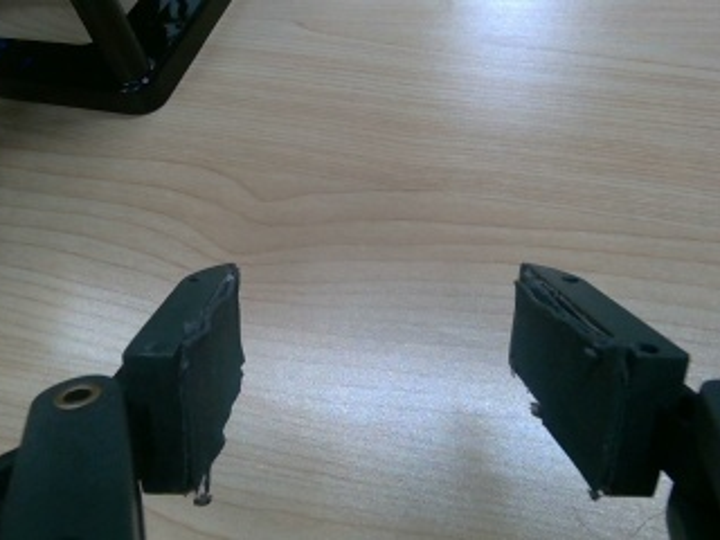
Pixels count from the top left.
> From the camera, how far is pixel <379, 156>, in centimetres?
19.7 cm
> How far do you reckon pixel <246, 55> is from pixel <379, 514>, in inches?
8.2 in
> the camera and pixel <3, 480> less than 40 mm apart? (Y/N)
N
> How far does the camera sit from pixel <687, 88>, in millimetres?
205 mm
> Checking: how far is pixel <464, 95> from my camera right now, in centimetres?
21.1 cm
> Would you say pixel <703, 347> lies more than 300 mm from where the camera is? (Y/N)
N
